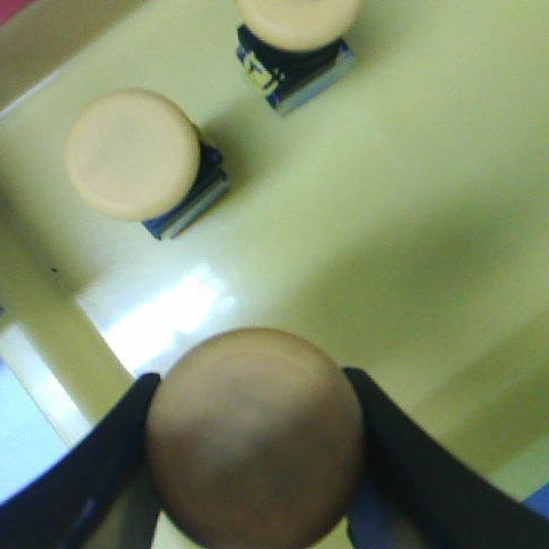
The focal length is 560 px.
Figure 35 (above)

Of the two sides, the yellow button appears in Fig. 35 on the left.
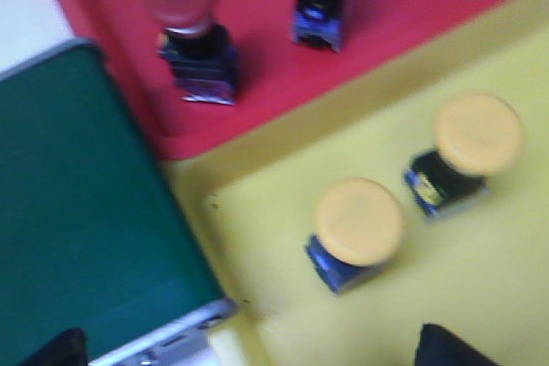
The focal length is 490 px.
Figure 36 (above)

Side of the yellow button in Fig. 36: right.
